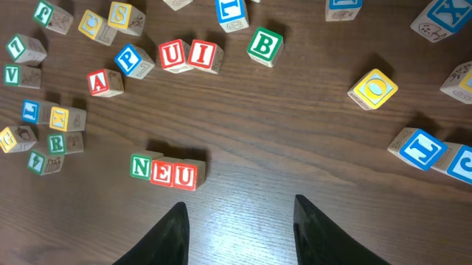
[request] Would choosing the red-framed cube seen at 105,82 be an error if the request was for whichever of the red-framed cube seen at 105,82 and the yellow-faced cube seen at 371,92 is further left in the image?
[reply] no
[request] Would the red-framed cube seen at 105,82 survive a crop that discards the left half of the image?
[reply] no
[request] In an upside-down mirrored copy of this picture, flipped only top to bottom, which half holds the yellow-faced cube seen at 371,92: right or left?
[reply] right
